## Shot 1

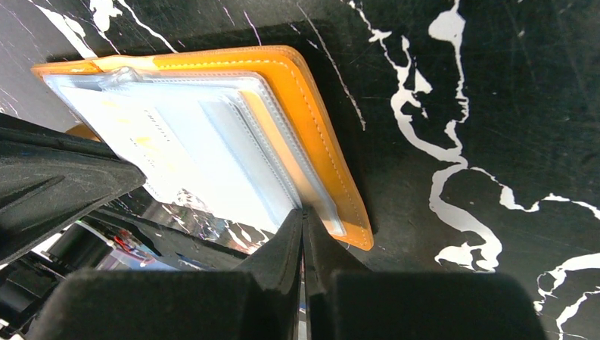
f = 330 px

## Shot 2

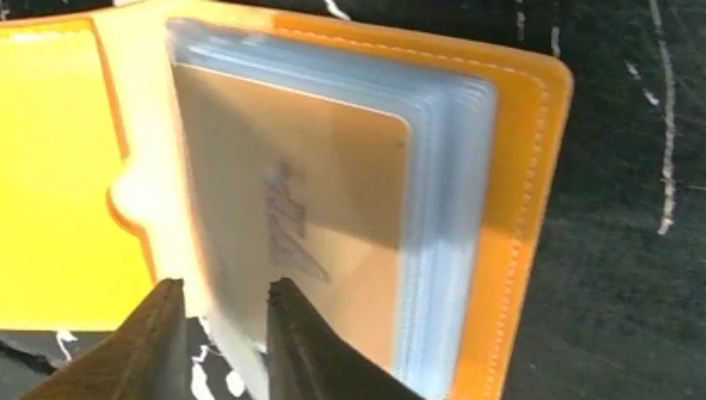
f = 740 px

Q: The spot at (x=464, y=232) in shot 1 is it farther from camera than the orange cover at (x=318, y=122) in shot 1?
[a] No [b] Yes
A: b
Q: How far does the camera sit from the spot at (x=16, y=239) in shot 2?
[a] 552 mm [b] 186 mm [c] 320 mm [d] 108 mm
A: b
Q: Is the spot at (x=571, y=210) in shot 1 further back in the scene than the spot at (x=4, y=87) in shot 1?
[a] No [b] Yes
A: a
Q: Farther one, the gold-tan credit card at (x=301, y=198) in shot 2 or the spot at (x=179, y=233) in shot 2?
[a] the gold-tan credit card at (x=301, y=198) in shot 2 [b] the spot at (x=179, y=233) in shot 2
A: b
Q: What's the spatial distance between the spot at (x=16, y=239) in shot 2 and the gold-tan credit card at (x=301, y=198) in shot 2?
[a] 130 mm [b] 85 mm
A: b
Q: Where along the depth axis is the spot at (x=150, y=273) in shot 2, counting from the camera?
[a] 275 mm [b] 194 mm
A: b
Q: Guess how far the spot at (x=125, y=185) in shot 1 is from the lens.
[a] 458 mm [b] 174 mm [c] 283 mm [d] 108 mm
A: b
